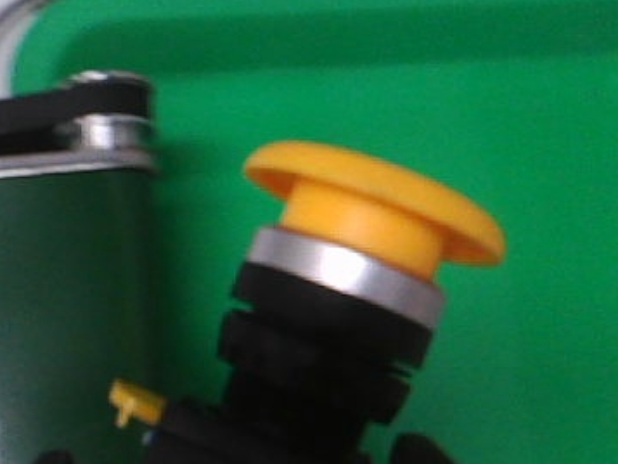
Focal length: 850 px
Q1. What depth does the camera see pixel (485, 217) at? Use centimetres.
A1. 11.6 centimetres or so.

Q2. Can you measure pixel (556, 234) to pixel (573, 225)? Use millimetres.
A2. I'd say 8 millimetres.

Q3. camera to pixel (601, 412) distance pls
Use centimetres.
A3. Maybe 31.6 centimetres.

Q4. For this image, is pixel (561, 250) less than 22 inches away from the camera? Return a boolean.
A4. true

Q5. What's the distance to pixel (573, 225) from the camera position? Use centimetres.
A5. Depth: 33.1 centimetres.

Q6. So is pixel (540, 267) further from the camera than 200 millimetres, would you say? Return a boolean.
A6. true

